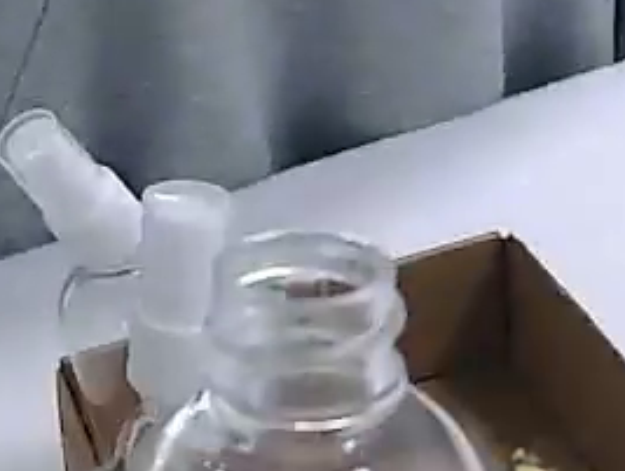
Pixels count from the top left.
Input: How far away does the surface at (78, 228) sit from the point where this was shot?
Output: Close to 26.9 centimeters.
Input: What is the range offset of the surface at (499, 1) behind the surface at (593, 429)?
Output: 22.3 centimeters more distance.
Input: Camera-to-surface at (422, 50) range?
Output: About 53.0 centimeters.
Input: Distance from camera to the surface at (40, 5) minus distance to the surface at (195, 188): what is it?
Output: The surface at (40, 5) sits 24.1 centimeters further back.
Input: Depth estimate for the surface at (85, 165), please.
Output: About 26.8 centimeters from the camera.
